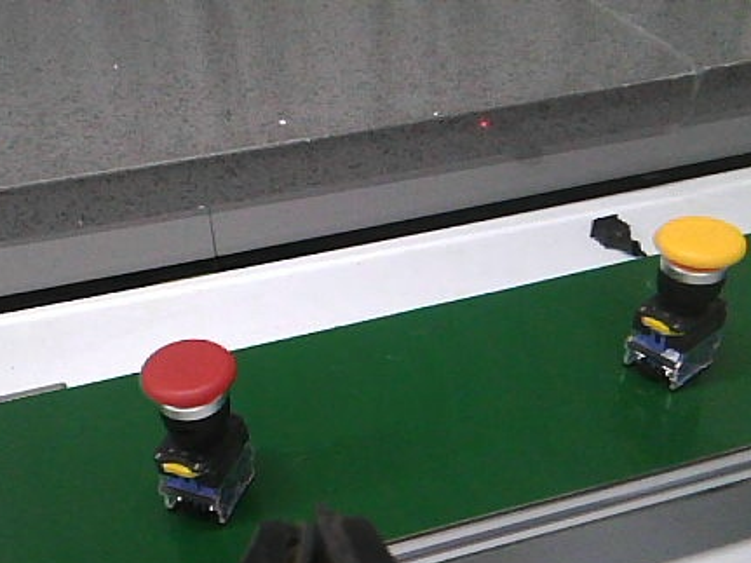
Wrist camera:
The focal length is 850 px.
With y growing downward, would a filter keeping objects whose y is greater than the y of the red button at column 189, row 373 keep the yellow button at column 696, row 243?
no
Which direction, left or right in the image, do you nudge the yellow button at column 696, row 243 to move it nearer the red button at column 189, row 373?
left
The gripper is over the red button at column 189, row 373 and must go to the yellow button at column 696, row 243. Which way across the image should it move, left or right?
right
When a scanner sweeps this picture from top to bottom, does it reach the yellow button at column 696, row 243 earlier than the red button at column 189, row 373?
yes
